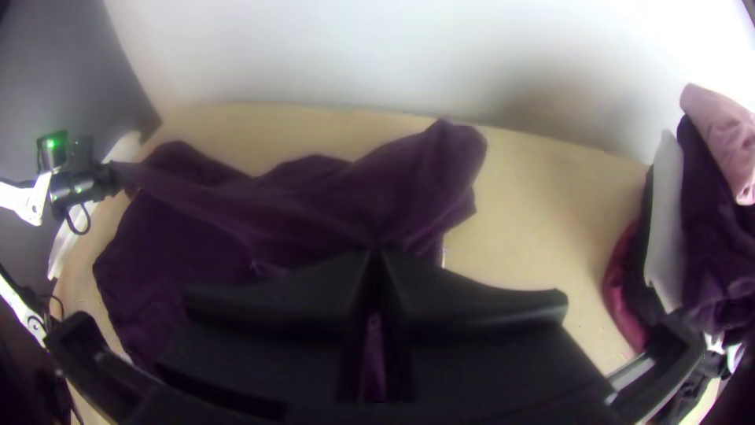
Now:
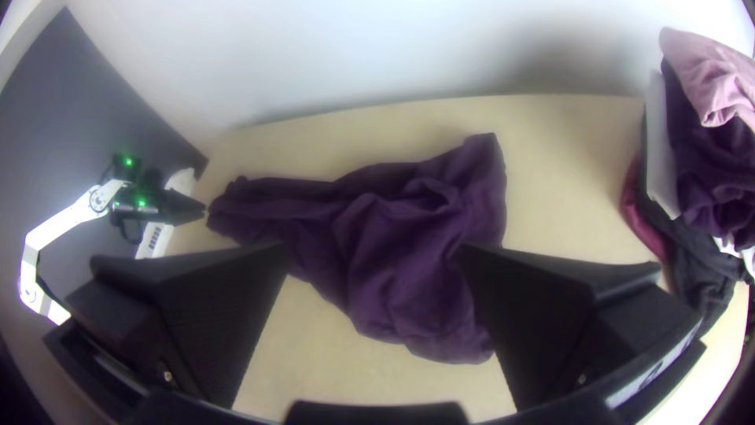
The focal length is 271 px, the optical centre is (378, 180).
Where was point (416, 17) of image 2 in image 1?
[408, 22]
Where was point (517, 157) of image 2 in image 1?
[488, 204]
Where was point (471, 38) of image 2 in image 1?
[463, 59]
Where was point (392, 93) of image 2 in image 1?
[360, 101]
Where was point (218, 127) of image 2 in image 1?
[181, 97]
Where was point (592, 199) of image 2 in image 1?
[570, 272]
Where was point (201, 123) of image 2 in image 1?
[167, 89]
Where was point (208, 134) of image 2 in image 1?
[172, 101]
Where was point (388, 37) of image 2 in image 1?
[372, 37]
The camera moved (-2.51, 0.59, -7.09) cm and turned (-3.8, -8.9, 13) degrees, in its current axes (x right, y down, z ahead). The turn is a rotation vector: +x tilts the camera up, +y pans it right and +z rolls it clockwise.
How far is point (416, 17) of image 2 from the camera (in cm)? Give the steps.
In image 1: (408, 22)
Lens distortion: too large to triangulate
Estimated depth ≈ 42.7 cm
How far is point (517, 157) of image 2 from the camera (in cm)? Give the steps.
In image 1: (488, 204)
Lens distortion: too large to triangulate
Estimated depth ≈ 31.2 cm
